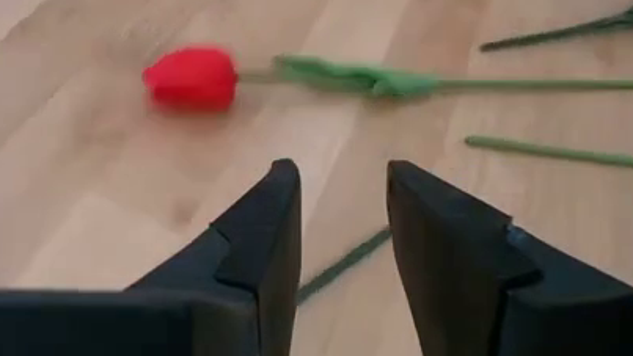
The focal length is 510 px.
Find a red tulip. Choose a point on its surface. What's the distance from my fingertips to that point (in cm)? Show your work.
Where the fingertips would meet: pixel (343, 192), depth ≈ 11.0 cm
Red tulip: pixel (189, 74), depth ≈ 24.4 cm
Forward = object depth - fingertip depth = 24.4 - 11.0 = 13.4 cm
Right of the fingertips ≈ -6.1 cm
Down from the fingertips ≈ -3.3 cm
Straight-line distance = √(forward² + right² + down²) = √(13.4² + (-6.1)² + (-3.3)²) = 15.1 cm
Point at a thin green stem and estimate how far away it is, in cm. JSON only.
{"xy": [343, 264], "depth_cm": 22.7}
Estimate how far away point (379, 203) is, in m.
0.249
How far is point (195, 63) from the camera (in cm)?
24.7
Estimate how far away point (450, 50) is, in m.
0.324
